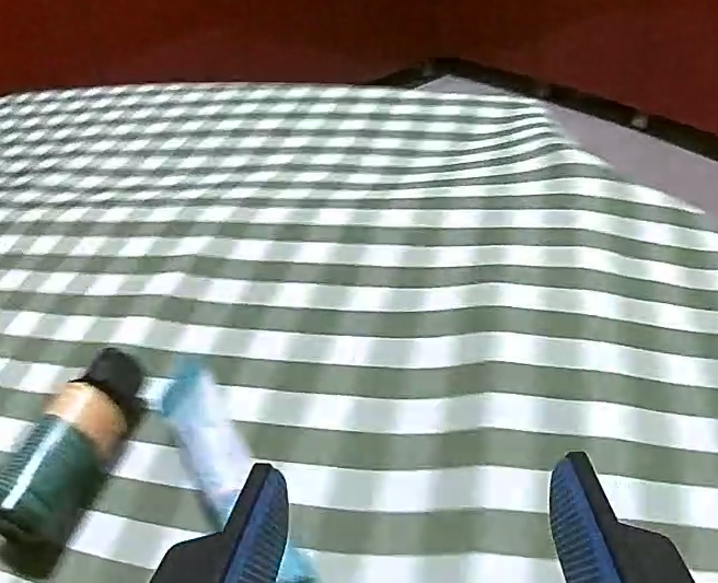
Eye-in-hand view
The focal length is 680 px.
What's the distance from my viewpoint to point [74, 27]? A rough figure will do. 122 cm
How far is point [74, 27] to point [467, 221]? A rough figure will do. 123 cm
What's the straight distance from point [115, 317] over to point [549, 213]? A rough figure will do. 19 cm
